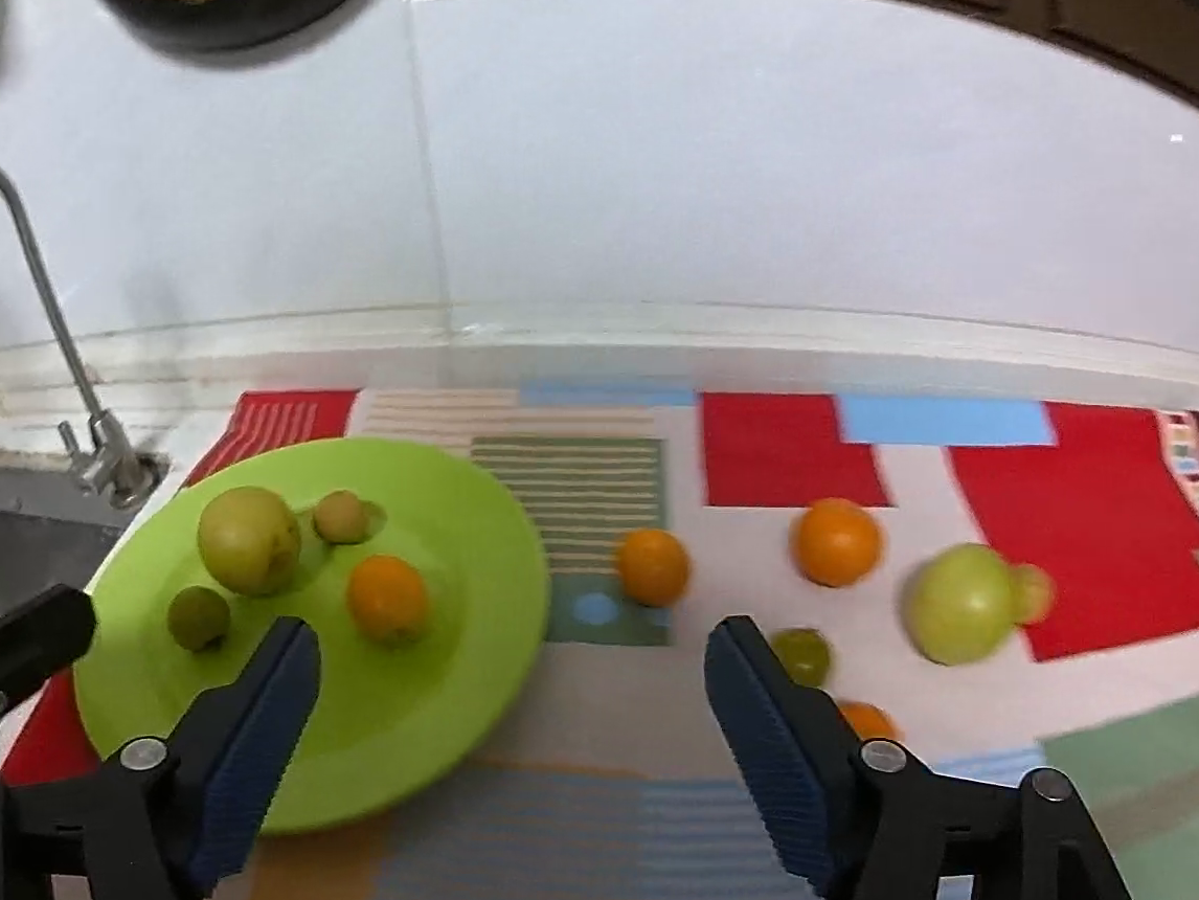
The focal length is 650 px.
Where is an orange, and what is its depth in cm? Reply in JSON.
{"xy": [386, 599], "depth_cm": 24.4}
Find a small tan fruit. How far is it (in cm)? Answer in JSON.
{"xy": [339, 515], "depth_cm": 29.6}
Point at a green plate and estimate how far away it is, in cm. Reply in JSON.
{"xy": [442, 733], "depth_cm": 21.0}
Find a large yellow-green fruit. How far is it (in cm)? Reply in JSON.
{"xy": [248, 541], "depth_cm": 26.0}
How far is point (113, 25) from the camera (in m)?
0.284
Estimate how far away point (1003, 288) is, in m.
0.311
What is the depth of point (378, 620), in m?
0.244
